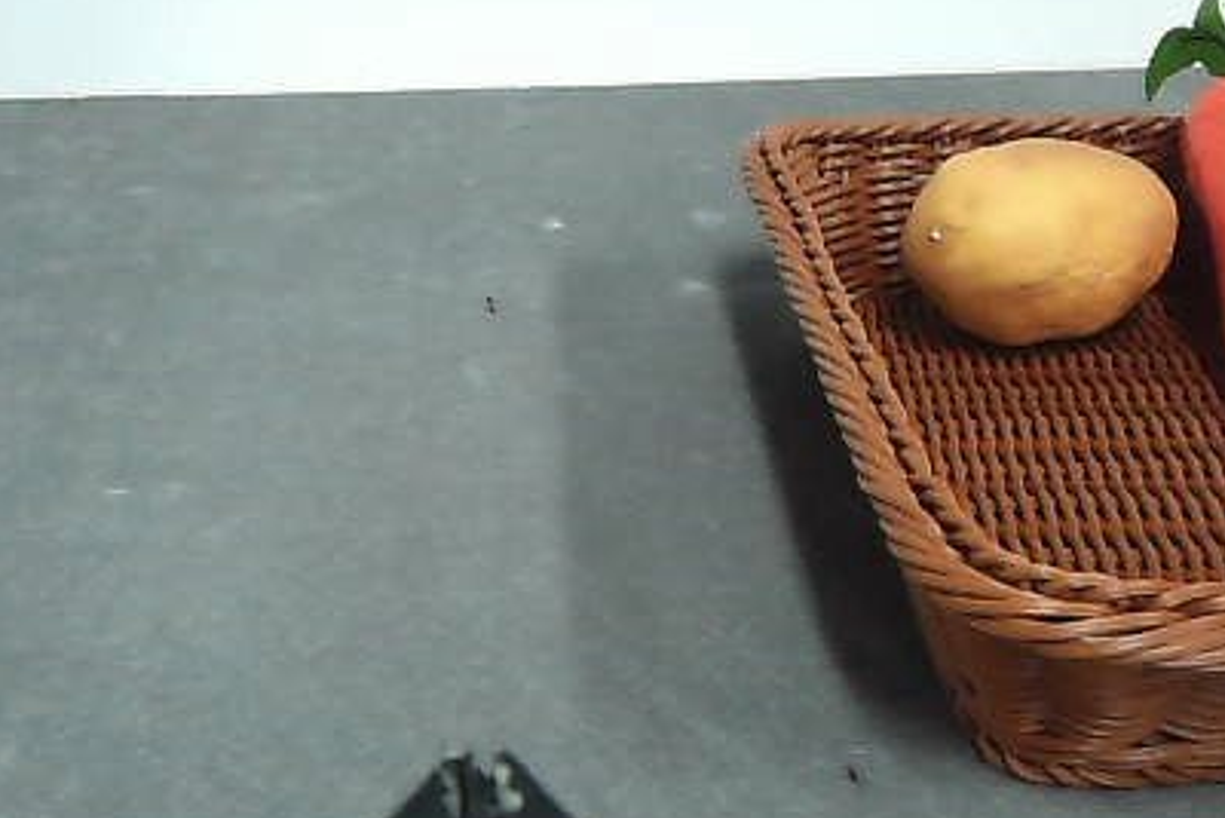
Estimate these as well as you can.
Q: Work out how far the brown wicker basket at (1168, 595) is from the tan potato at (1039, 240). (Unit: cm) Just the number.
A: 19.1
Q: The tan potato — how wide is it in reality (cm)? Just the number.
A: 8.0
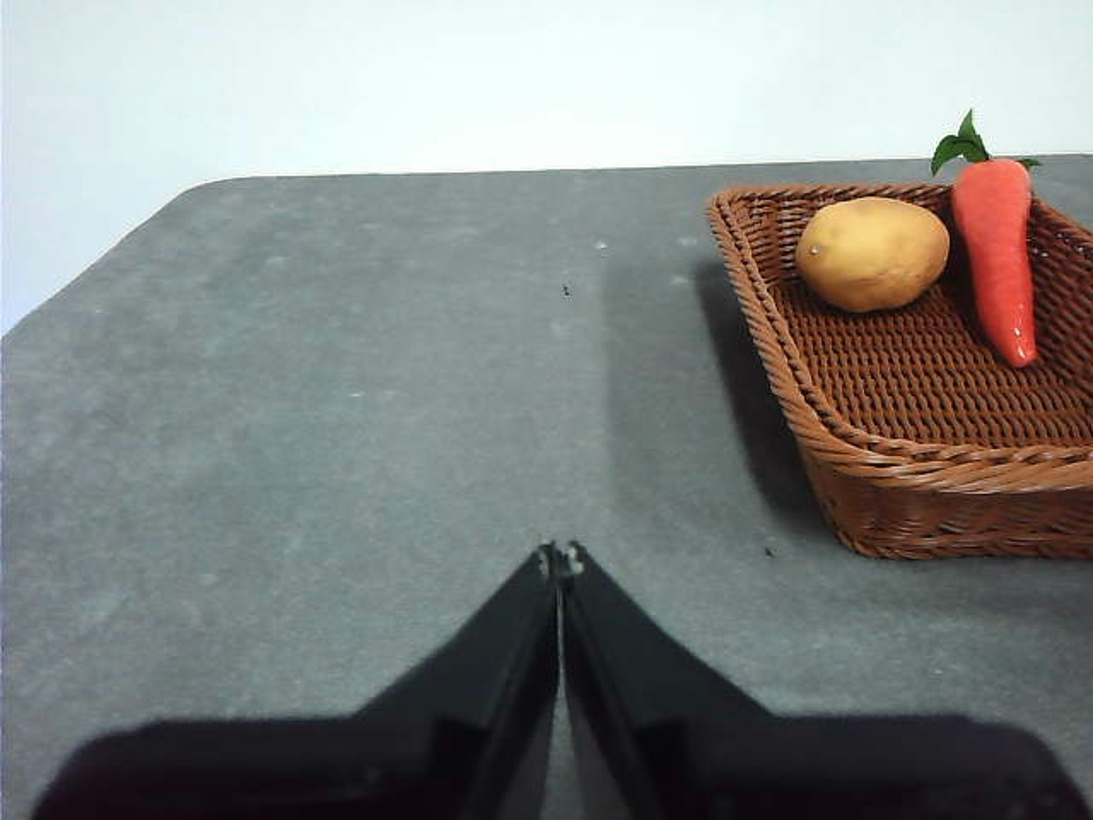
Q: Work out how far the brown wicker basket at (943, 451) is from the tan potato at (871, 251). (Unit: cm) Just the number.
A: 19.1
